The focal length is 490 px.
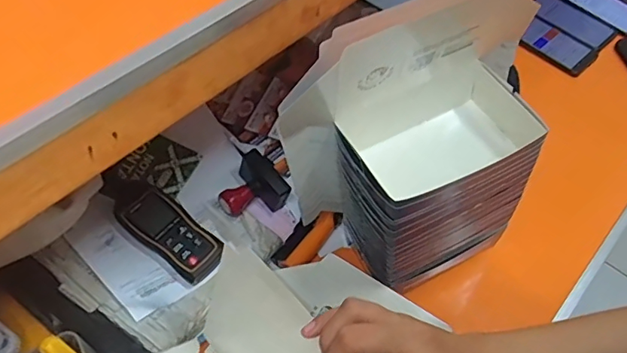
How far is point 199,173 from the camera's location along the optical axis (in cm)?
67.3

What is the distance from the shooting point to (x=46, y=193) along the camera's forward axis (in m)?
0.360

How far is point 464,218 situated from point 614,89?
550 mm

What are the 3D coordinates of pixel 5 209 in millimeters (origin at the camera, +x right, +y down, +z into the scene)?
(-193, 22, 341)

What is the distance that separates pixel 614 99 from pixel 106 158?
86.0 centimetres

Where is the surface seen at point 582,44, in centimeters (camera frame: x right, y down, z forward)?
(48.3, -23.9, 82.8)

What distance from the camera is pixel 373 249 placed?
549mm

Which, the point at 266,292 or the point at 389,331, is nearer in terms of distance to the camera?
the point at 389,331

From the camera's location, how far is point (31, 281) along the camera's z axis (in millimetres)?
588

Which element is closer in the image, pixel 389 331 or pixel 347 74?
pixel 389 331

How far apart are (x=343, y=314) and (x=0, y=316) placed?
0.470m

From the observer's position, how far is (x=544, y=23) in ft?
2.808

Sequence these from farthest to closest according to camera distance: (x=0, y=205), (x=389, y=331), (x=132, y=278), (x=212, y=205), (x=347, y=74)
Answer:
(x=212, y=205), (x=132, y=278), (x=347, y=74), (x=0, y=205), (x=389, y=331)

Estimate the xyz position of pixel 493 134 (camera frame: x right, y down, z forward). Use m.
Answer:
(0.201, -0.047, 0.527)

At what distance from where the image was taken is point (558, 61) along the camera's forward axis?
2.785 ft

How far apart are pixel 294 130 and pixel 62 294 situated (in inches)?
12.72

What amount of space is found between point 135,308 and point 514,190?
1.405ft

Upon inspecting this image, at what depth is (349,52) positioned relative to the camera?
377 mm

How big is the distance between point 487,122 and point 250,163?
0.313 metres

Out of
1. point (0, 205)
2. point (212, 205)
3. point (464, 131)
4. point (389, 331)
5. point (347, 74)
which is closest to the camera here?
point (389, 331)

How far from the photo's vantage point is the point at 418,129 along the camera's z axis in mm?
547

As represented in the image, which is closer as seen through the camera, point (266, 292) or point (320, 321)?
point (320, 321)

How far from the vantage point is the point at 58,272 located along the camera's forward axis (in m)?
0.582
